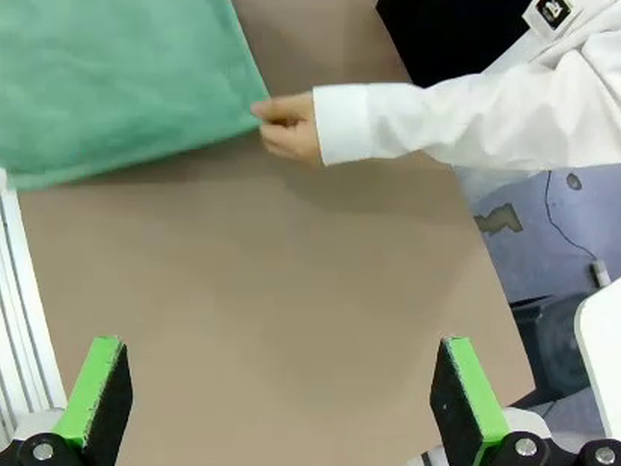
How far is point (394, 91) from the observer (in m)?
0.571

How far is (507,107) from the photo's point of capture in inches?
21.38

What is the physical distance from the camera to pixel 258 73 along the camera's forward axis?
712 millimetres

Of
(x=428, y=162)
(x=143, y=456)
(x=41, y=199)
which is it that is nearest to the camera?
(x=143, y=456)

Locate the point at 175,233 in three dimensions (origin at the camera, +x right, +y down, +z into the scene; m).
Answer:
(-0.163, 0.001, 0.646)

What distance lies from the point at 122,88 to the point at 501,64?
1.643ft

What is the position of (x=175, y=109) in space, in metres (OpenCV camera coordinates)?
(-0.172, -0.158, 0.672)

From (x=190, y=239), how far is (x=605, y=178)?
7.097ft

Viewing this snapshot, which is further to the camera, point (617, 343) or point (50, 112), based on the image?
point (617, 343)

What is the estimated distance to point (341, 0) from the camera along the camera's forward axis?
83.9cm

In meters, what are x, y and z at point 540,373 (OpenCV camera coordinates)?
(0.614, 0.374, 1.335)

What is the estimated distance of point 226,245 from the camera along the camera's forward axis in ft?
2.168

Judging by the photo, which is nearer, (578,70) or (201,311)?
(578,70)

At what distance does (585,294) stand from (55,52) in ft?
4.780

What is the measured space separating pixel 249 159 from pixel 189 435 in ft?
1.161

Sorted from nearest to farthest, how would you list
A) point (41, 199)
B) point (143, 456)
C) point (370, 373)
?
1. point (143, 456)
2. point (41, 199)
3. point (370, 373)

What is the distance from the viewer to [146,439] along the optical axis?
1.850 ft

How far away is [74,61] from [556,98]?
59.2 cm

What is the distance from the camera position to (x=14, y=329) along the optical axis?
672mm

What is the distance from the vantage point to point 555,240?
199.9 cm

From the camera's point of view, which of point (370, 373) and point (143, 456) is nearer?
point (143, 456)

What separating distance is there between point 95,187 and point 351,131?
1.040 ft

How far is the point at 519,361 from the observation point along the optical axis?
2.444 feet
